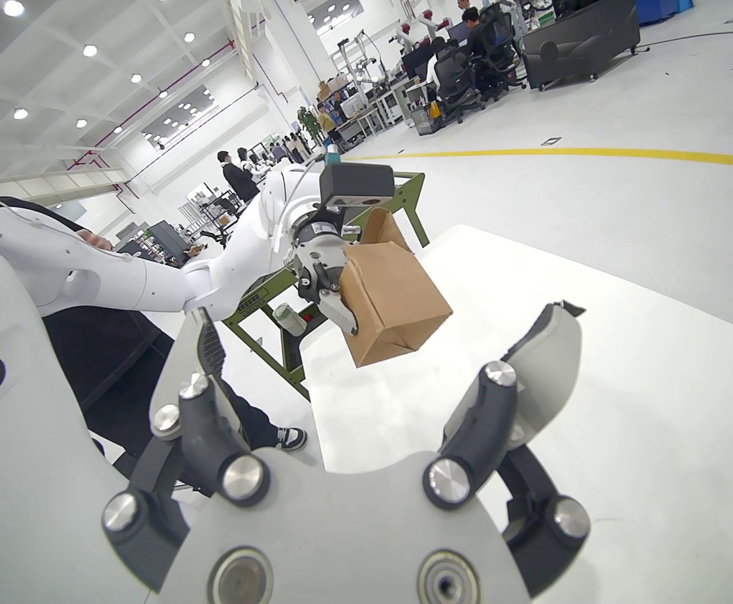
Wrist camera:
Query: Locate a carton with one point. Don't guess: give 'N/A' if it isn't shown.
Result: (388, 299)
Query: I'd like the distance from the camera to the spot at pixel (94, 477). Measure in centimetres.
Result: 26
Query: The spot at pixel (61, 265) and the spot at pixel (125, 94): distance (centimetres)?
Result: 715
